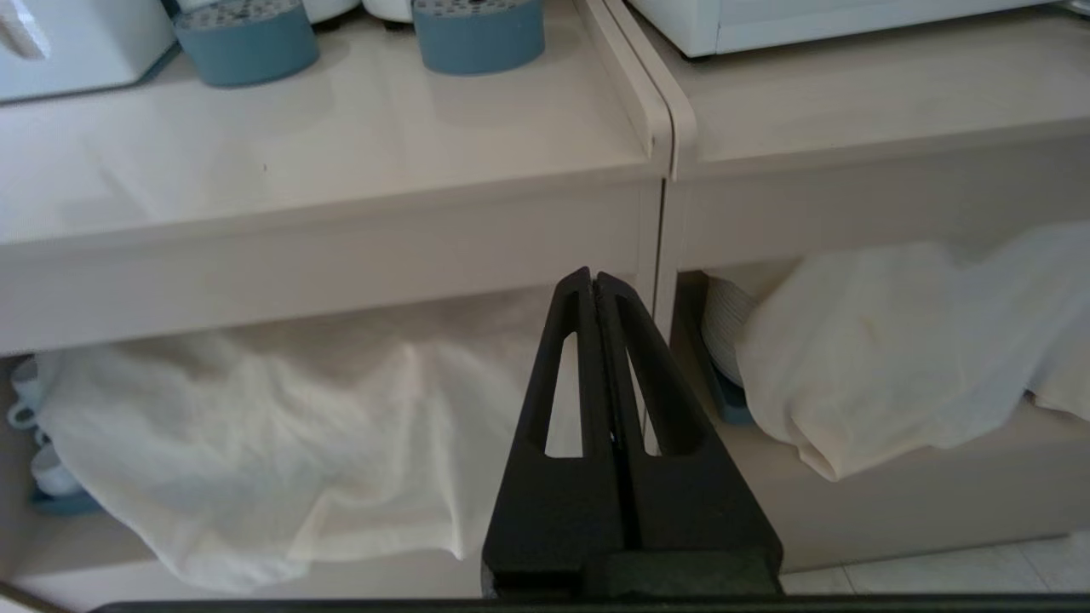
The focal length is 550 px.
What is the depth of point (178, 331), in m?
0.43
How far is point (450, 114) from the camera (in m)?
0.44
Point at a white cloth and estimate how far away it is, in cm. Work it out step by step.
Position in the image: (898, 339)
Opposite edges: (743, 378), (1055, 339)
Size in the image = sqrt((1055 - 743)^2 + (378 - 339)^2) = 314 px
Physical size: about 38.7 cm
Distance = focal length * physical size / size in the image = 550 * 38.7 / 314 = 67.8 cm
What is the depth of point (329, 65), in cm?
53.5
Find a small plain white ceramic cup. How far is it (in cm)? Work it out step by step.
Position in the image: (58, 484)
Opposite edges: (36, 453), (66, 495)
Size in the image = sqrt((66 - 36)^2 + (495 - 453)^2) = 52 px
Physical size: about 6.8 cm
Distance = focal length * physical size / size in the image = 550 * 6.8 / 52 = 71.9 cm
